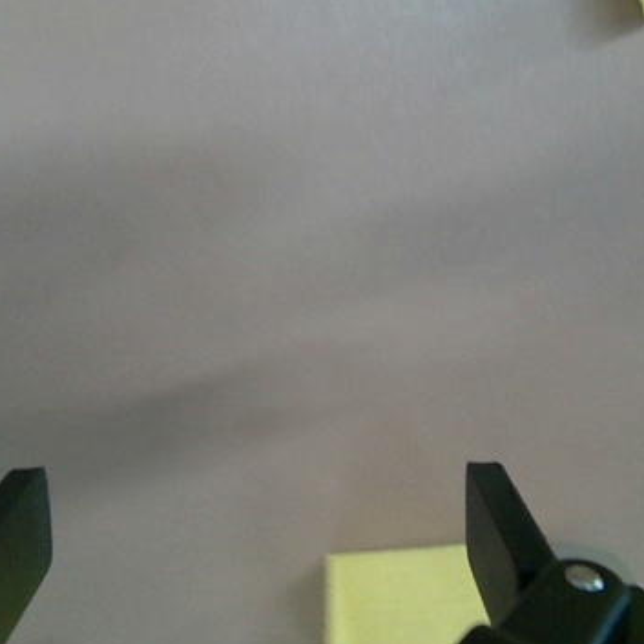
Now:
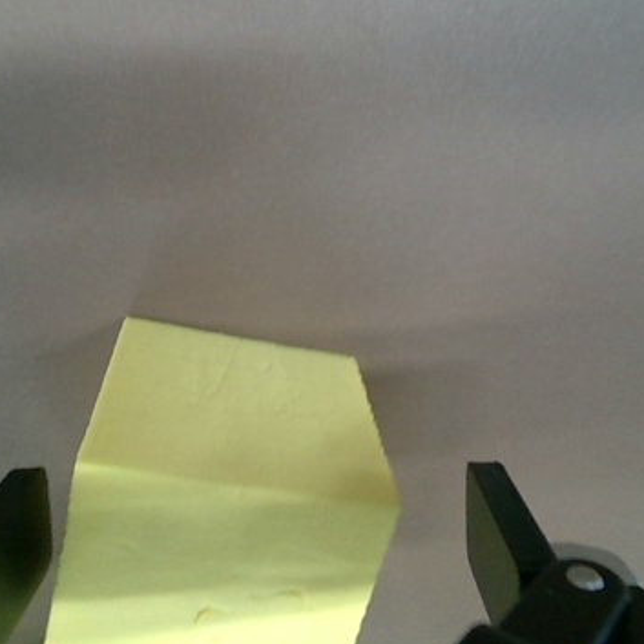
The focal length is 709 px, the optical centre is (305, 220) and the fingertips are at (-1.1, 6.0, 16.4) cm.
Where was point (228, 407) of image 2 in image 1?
[412, 607]
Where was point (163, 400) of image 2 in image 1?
[369, 613]
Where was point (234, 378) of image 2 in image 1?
[409, 583]
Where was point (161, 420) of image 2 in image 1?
[379, 626]
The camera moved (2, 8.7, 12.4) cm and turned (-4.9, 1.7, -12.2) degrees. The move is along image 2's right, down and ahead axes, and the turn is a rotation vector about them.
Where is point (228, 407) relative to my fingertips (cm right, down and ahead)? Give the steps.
Same point in image 1: (412, 607)
Lens distortion: small
Without the rotation = (412, 607) rotated by (4.9, -1.7, 12.2) degrees = (313, 542)
Disparity in y = 542 - 407 = 135 px
Pixels from centre = 542 - 220 = 322 px
Depth = (focal length * move down - pixels from centre * move ahead) / disparity = (709 * 8.7 - 322 * 12.4) / 135 = (6168.3 - 3992.8) / 135 = 2175.5 / 135 = 16.1 cm
Right of the camera = (x - centre x) * depth / focal length = (228 - 305) * 16.1 / 709 = -1.7 cm
Down from the camera = (y - centre y) * depth / focal length = (407 - 220) * 16.1 / 709 = 4.2 cm
From the fingertips = (right, down, depth) - fingertips = (-1.7, 4.2, 16.1) - (-1.1, 6.0, 16.4) = (-0.6, -1.8, -0.3) cm
Would the fingertips close on that exact spot? maybe
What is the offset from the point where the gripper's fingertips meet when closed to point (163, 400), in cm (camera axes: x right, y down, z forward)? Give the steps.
Same point in image 1: (369, 613)
Lens distortion: small
Without the rotation = (369, 613) rotated by (4.9, -1.7, 12.2) degrees = (271, 540)
Disparity in y = 540 - 400 = 140 px
Pixels from centre = 540 - 220 = 320 px
Depth = (focal length * move down - pixels from centre * move ahead) / disparity = (709 * 8.7 - 320 * 12.4) / 140 = (6168.3 - 3968) / 140 = 2200.3 / 140 = 15.7 cm
Right of the camera = (x - centre x) * depth / focal length = (163 - 305) * 15.7 / 709 = -3.1 cm
Down from the camera = (y - centre y) * depth / focal length = (400 - 220) * 15.7 / 709 = 4.0 cm
From the fingertips = (right, down, depth) - fingertips = (-3.1, 4.0, 15.7) - (-1.1, 6.0, 16.4) = (-2.0, -2.0, -0.7) cm
Would the fingertips close on that exact spot? no
